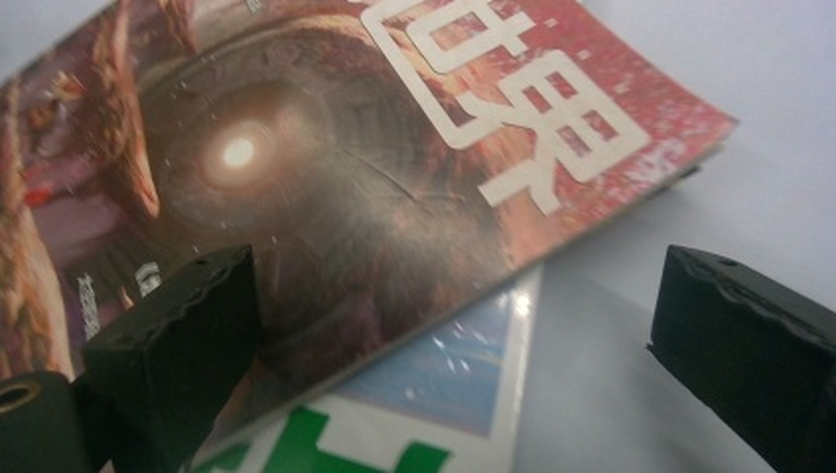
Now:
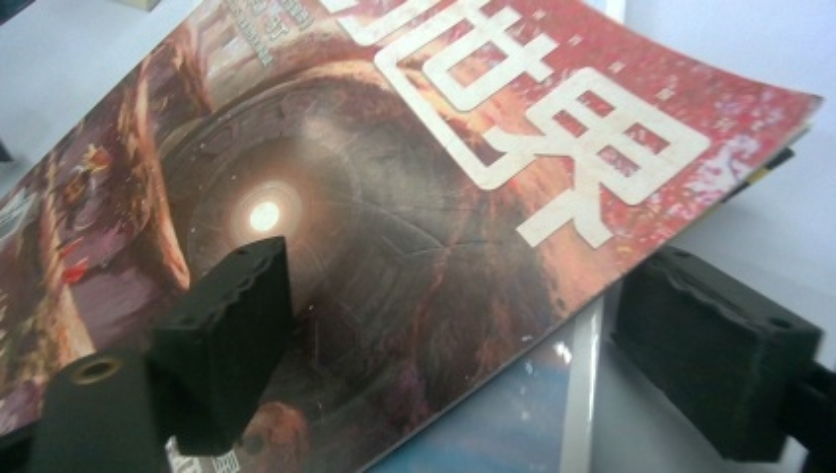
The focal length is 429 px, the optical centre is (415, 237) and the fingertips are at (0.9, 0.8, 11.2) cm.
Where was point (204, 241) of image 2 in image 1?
[177, 173]
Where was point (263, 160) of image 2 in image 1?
[243, 101]
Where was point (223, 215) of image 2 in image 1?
[199, 151]
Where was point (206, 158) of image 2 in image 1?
[187, 97]
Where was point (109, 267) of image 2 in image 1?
[75, 192]
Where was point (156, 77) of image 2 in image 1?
[138, 13]
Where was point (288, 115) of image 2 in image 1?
[273, 61]
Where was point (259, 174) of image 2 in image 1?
[238, 114]
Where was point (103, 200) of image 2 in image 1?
[73, 128]
